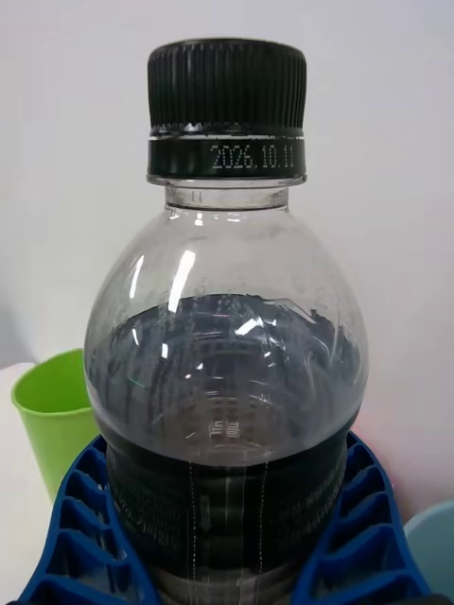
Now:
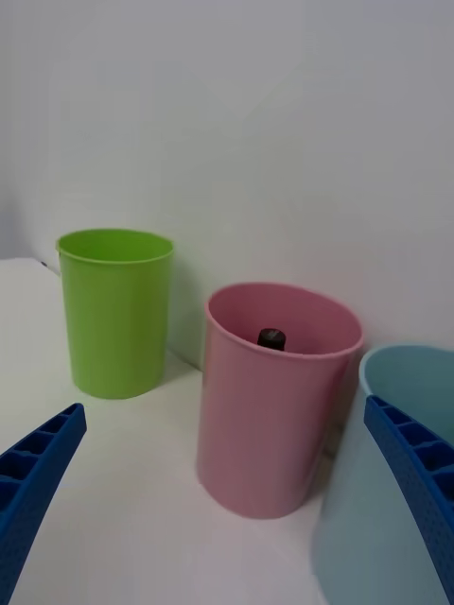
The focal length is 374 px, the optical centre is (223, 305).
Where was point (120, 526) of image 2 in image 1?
out of view
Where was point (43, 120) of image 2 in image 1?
[17, 231]
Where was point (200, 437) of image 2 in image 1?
out of view
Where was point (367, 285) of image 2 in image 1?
[381, 399]
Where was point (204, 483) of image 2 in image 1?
out of view
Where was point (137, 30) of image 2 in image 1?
[79, 138]
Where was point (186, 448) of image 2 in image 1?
out of view
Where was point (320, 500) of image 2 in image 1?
out of view
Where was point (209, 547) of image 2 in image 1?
out of view
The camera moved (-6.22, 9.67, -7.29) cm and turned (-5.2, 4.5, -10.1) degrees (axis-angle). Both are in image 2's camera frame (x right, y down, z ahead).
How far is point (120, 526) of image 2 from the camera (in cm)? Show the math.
Same point in image 1: out of view, so can't triangulate
Estimated depth ≈ 38.7 cm
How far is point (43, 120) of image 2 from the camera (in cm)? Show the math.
Same point in image 1: (17, 231)
Lens distortion: small
With the camera's turn undone = (17, 231) rotated by (5.2, -4.5, 10.1) degrees = (-9, 150)
Disparity in x = -9 − 43 = -52 px
Pixels from centre = -9 − 223 = -232 px
Depth = (focal length × move right − pixels from centre × move ahead) ÷ disparity = (374 × (-6.22) − (-232) × (-7.29)) ÷ (-52) = (-2326.28 − 1691.28) ÷ (-52) = -4017.56 ÷ (-52) = 77.3 cm
